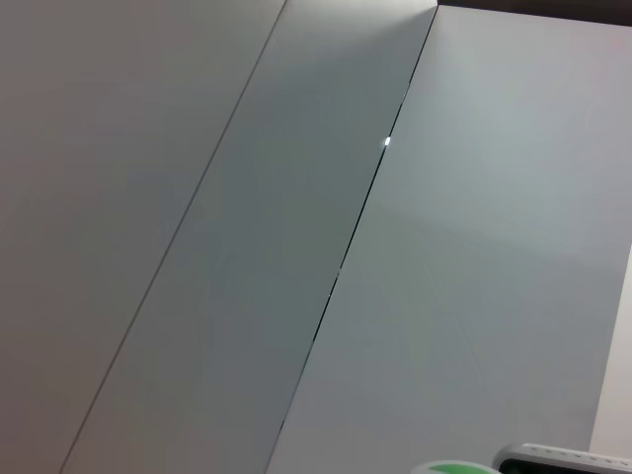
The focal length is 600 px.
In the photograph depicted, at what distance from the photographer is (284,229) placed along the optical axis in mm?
769

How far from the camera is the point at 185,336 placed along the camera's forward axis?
623 millimetres

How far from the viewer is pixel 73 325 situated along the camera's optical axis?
488 mm

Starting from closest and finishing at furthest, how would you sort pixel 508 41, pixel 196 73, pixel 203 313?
pixel 196 73 → pixel 203 313 → pixel 508 41

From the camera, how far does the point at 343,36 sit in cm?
79.8

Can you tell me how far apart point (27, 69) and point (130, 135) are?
0.344 feet

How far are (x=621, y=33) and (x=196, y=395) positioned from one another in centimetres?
88.8

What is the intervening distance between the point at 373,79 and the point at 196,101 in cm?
42.0

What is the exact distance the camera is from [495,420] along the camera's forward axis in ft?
2.70

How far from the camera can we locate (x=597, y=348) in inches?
32.65

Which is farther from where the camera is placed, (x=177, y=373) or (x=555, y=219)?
(x=555, y=219)

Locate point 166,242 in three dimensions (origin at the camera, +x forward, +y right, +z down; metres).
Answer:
(0.568, -0.135, 0.003)

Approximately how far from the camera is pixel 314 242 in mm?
853

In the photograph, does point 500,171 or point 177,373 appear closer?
point 177,373

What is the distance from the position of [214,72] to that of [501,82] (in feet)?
2.01

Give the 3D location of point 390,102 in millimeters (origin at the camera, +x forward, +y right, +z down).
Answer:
(991, 133, -226)

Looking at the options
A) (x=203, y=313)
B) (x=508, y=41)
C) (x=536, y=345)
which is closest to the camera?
(x=203, y=313)

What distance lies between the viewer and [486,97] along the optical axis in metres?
1.01

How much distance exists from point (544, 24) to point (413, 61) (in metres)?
0.23

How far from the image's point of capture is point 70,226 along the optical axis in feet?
1.53

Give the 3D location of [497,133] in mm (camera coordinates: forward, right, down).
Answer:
(985, 305, -173)

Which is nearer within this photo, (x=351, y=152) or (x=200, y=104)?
(x=200, y=104)

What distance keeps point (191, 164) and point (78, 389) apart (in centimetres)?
22.4
